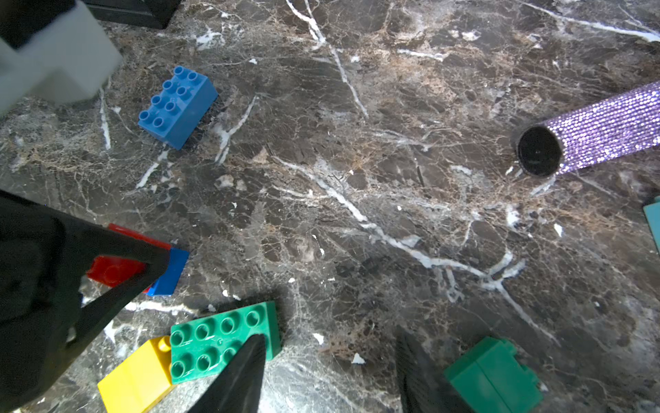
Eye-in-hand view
Considering the small blue brick at pixel (177, 109) and the yellow brick at pixel (136, 384), which is closer to the gripper's fingertip position? The yellow brick.
On screen, relative to the dark blue lego brick at pixel (163, 287), is the small blue brick at pixel (177, 109) up or down? Up.
From the camera's view, does the dark blue lego brick at pixel (163, 287) sit left or right of the gripper? Left.
